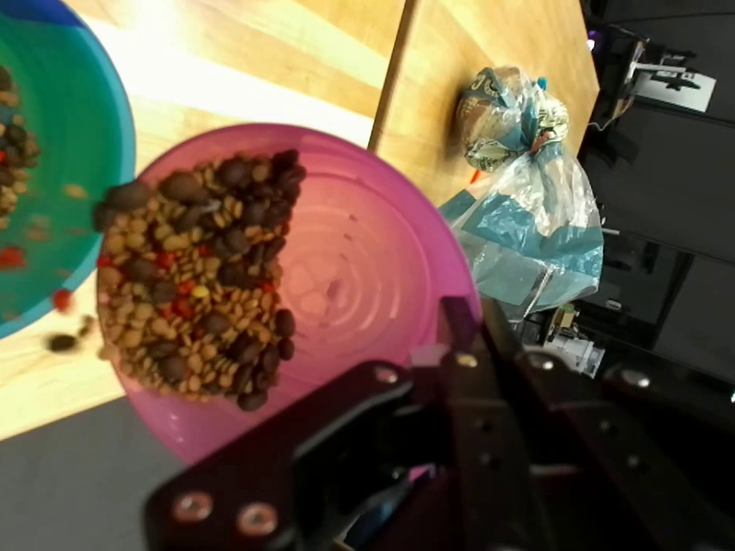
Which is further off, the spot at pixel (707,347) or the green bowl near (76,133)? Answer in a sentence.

Between the spot at pixel (707,347) and the green bowl near (76,133), the greater distance from the camera belongs to the spot at pixel (707,347).

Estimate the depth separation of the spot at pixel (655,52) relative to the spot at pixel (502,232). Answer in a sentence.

The depth of the spot at pixel (655,52) minus the depth of the spot at pixel (502,232) comes out to 404.6 cm.

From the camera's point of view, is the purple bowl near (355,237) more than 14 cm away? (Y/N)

Y

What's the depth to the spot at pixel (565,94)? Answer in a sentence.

The distance between the lens and the spot at pixel (565,94) is 126.2 cm.

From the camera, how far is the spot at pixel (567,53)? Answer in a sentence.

Measured from the camera, the spot at pixel (567,53) is 113.1 cm away.

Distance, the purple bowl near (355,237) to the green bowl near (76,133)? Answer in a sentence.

The Euclidean distance from the purple bowl near (355,237) to the green bowl near (76,133) measures 11.5 cm.

